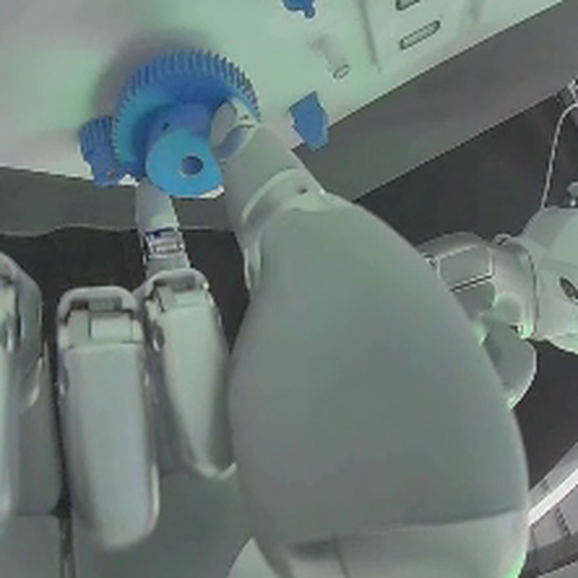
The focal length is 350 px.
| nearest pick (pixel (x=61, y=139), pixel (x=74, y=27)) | pixel (x=74, y=27) |
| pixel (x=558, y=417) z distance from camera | 110.3 centimeters |
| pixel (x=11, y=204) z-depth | 16.0 centimeters |
